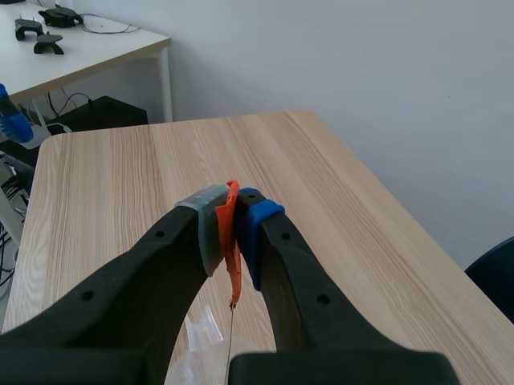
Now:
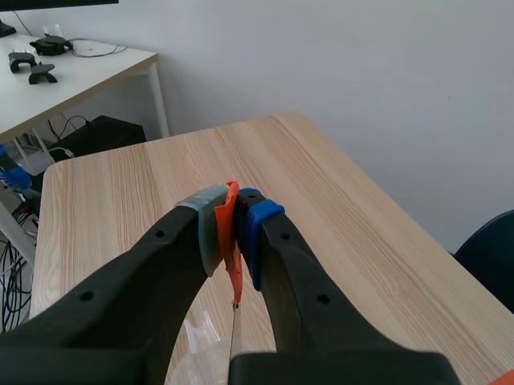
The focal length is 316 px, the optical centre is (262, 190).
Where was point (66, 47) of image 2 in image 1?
[76, 21]
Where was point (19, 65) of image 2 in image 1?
[25, 33]
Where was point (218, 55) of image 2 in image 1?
[233, 46]
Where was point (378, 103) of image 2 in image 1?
[392, 111]
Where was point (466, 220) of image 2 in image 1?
[466, 240]
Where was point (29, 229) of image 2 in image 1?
[17, 205]
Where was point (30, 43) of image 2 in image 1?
[39, 12]
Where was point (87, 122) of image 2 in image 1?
[89, 100]
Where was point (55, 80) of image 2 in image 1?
[62, 52]
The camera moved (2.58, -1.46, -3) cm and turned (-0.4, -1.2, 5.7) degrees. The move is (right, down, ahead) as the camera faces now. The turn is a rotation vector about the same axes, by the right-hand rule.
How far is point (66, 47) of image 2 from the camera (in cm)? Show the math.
In image 1: (76, 21)
Lens distortion: small
With the camera's turn undone = (76, 21) rotated by (0.4, 1.2, -5.7) degrees = (68, 39)
Parallax in y = 39 - 47 = -8 px, too small to triangulate
Depth ≈ 112.3 cm
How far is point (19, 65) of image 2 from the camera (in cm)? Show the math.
In image 1: (25, 33)
Lens distortion: small
With the camera's turn undone = (25, 33) rotated by (0.4, 1.2, -5.7) degrees = (20, 56)
Parallax in y = 56 - 65 = -9 px, too small to triangulate
Depth ≈ 100.9 cm
